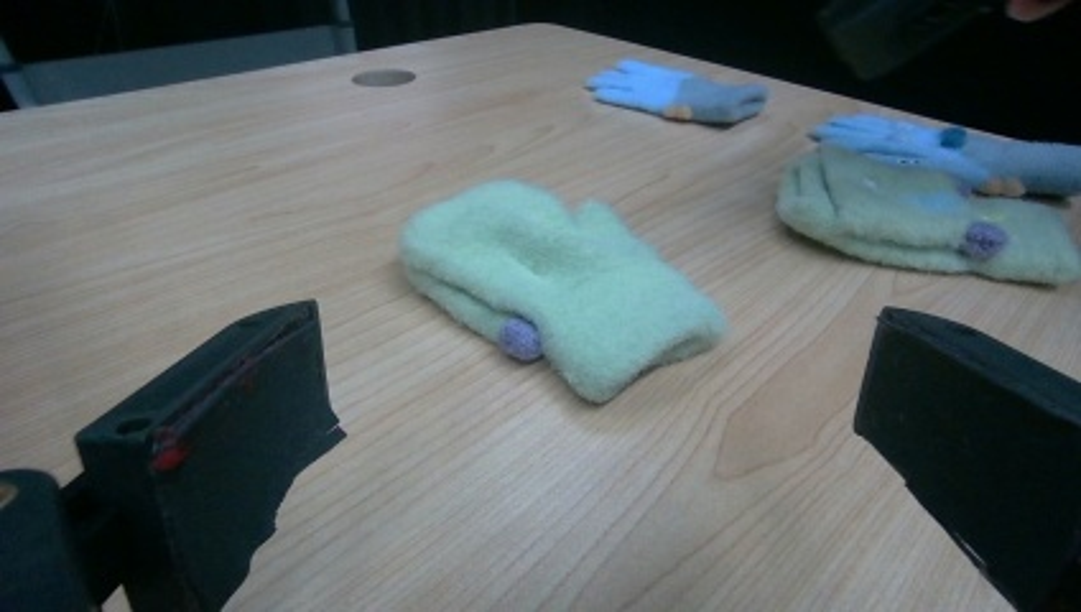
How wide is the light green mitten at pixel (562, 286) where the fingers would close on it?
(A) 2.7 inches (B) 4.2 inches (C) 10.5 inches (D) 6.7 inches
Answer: B
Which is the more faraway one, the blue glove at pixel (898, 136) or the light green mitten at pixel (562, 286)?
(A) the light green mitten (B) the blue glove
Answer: B
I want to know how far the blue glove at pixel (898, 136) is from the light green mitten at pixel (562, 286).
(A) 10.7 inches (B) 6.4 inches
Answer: A
